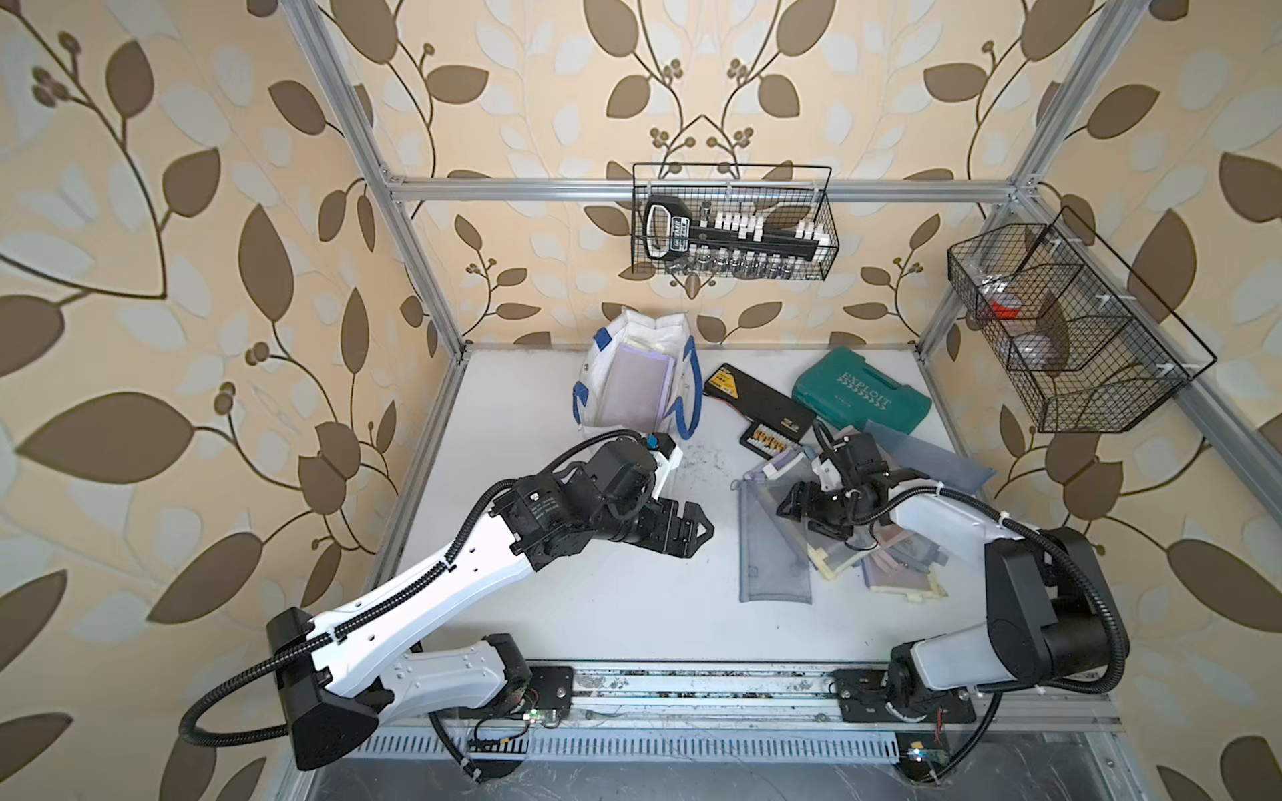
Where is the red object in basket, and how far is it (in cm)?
(1005, 306), 82.3 cm
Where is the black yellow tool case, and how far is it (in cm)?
(777, 422), 106.2 cm
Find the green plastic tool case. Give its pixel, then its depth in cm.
(841, 386), 109.2 cm
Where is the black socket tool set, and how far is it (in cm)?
(678, 233), 86.4 cm
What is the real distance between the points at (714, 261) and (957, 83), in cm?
48.3
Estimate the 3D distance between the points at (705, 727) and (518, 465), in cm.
49.0
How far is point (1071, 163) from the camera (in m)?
0.874
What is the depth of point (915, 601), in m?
0.833
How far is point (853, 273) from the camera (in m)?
1.103
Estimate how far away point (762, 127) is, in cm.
85.9
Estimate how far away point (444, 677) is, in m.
0.555
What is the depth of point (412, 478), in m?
1.054
